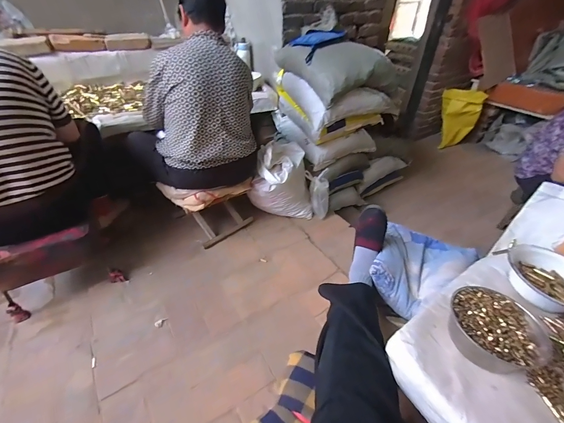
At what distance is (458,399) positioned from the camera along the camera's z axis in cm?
47.6

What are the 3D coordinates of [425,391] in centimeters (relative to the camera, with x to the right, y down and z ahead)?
(25.4, 31.8, 50.2)

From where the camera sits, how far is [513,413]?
47.1cm

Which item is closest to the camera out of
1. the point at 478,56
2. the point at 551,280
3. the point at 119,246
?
the point at 551,280

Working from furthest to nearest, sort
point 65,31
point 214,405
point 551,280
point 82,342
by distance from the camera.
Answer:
point 65,31 → point 82,342 → point 214,405 → point 551,280

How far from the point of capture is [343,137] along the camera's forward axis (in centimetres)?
148.0

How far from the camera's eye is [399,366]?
21.40 inches

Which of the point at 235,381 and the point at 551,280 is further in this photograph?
the point at 235,381

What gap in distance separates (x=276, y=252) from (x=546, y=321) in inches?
35.86

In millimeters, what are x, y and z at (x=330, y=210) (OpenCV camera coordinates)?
(266, -6, 1539)

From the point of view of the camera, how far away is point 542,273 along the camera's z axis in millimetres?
700

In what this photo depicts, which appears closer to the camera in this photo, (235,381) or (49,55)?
(235,381)

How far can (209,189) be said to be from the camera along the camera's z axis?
46.20 inches

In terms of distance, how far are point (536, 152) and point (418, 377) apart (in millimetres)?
1531

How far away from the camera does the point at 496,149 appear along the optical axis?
232.5 centimetres

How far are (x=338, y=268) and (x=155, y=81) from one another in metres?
1.02

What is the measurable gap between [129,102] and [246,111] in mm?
745

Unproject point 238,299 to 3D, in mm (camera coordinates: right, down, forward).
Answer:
(-167, 337, 1086)

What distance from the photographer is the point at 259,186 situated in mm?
1331

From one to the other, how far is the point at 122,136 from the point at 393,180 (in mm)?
1607

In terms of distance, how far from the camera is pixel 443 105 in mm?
2449

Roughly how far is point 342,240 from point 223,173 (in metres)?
0.63

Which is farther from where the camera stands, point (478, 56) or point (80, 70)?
point (478, 56)
